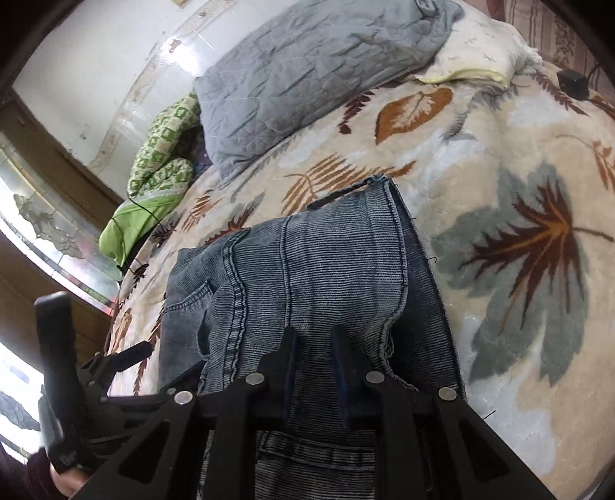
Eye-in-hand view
(1) Estimate how far from the lens the spot at (391,326) is.
(1) 10.7 cm (2) 5.7 cm (3) 20.3 cm
Solution: (1)
(2) What's the depth to the spot at (440,241)?
(1) 26.6 cm (2) 18.3 cm (3) 38.6 cm (4) 12.6 cm
Solution: (4)
(3) Checking: how far is the spot at (381,330) from the spot at (440,241)?
(1) 12.5 cm (2) 6.6 cm
Solution: (2)
(4) What's the camera depth reading for the spot at (424,330)?
(1) 76.3 cm (2) 20.3 cm (3) 10.5 cm (4) 39.4 cm
Solution: (3)
(5) Estimate how far the spot at (424,330) lies from the spot at (465,368) in the physical scene.
(1) 3.1 cm (2) 1.8 cm
Solution: (1)
(6) Give me the range from the camera to the spot at (381,330).
(1) 10.7 cm (2) 7.6 cm
Solution: (1)
(7) How far away does the spot at (459,149) sit from the point where this was shot?
(1) 22.4 cm (2) 7.7 cm (3) 38.4 cm (4) 13.1 cm
Solution: (4)
(8) Can you tell how far the spot at (267,95) is from the camera?
(1) 35.1 cm (2) 67.2 cm
Solution: (1)
